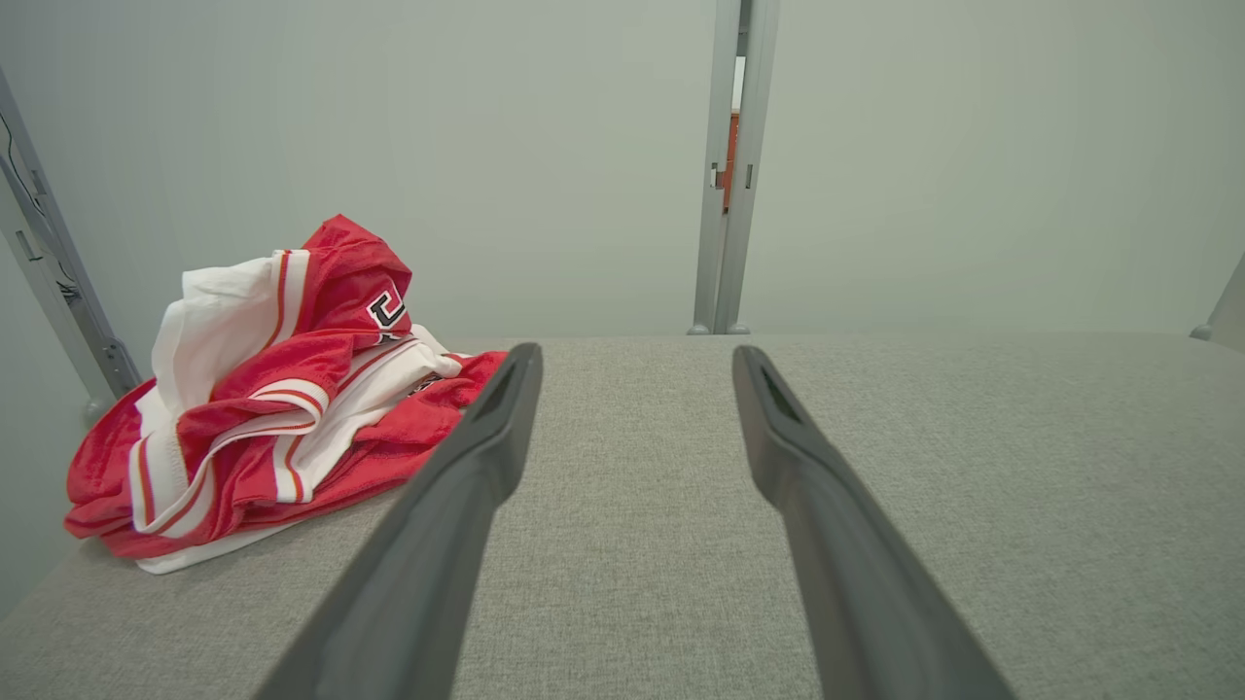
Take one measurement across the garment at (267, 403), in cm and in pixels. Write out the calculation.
Physical span: about 14.8 cm
Edge pixels: (215, 268), (311, 515)
Span in the image = sqrt((311 - 215)^2 + (515 - 268)^2) = 265 px
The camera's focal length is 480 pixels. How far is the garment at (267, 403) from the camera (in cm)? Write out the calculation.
Distance from the camera = focal length * physical span / span in the image = 480 * 14.8 / 265 = 26.8 cm
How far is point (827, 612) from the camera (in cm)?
6.2
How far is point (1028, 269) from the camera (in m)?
0.771
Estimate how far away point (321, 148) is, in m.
0.645
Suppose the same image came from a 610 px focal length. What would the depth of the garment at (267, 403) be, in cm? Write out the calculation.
Distance from the camera = focal length * physical span / span in the image = 610 * 14.8 / 265 = 34.1 cm
